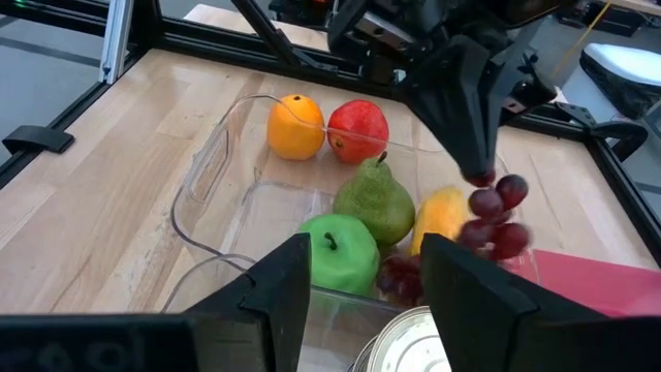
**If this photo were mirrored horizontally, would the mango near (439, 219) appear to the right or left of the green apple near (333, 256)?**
Left

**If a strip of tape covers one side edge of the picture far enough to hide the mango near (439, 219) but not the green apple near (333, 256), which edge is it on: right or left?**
Right

